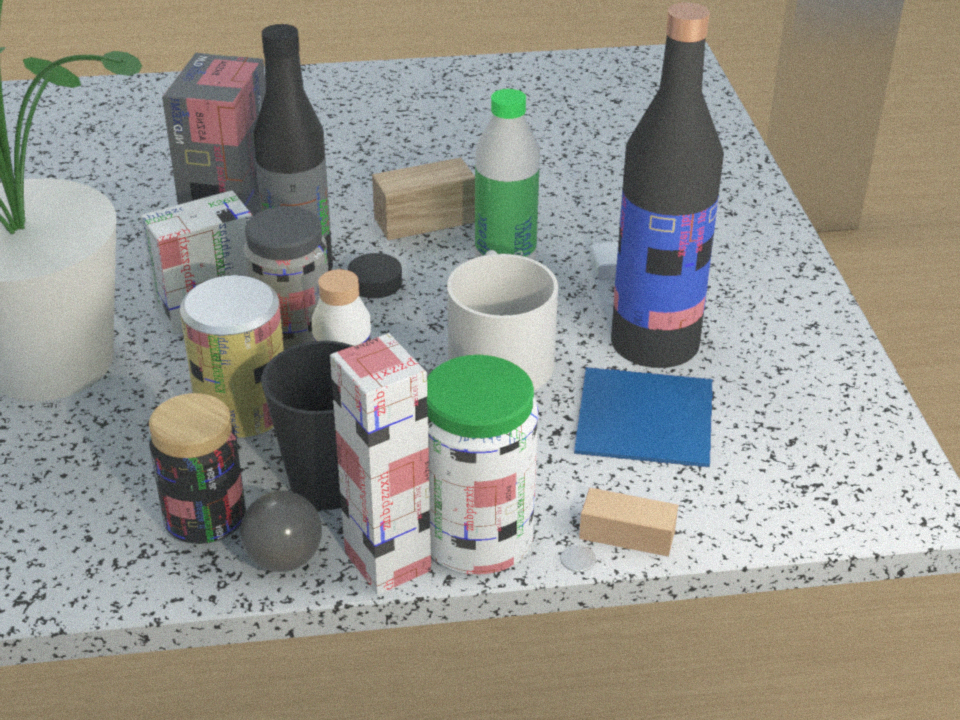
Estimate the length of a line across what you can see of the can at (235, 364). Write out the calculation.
Real size ≈ 12.6 cm
Edges: (225, 276), (245, 438)
Apparent size = sqrt((245 - 225)^2 + (438 - 276)^2) = 163 px
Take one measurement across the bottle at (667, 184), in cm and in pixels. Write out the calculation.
Real size ≈ 7.3 cm
Edges: (623, 179), (718, 190)
Apparent size = sqrt((718 - 623)^2 + (190 - 179)^2) = 96 px
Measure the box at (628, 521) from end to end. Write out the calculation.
Real size ≈ 6.7 cm
Edges: (581, 512), (674, 530)
Apparent size = sqrt((674 - 581)^2 + (530 - 512)^2) = 95 px
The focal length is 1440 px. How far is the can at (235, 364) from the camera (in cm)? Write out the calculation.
Depth = focal length * real size / apparent size = 1440 * 12.6 / 163 = 111.3 cm
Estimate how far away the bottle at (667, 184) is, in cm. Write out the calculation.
Depth = focal length * real size / apparent size = 1440 * 7.3 / 96 = 109.5 cm
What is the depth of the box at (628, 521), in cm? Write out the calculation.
Depth = focal length * real size / apparent size = 1440 * 6.7 / 95 = 101.6 cm
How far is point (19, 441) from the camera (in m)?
1.125
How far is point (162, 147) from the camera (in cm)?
148.5
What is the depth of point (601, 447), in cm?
111.6
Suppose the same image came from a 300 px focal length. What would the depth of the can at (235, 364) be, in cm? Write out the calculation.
Depth = focal length * real size / apparent size = 300 * 12.6 / 163 = 23.2 cm
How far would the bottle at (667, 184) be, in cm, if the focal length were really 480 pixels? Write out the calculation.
Depth = focal length * real size / apparent size = 480 * 7.3 / 96 = 36.5 cm
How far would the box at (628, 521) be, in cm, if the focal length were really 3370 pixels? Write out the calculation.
Depth = focal length * real size / apparent size = 3370 * 6.7 / 95 = 237.7 cm
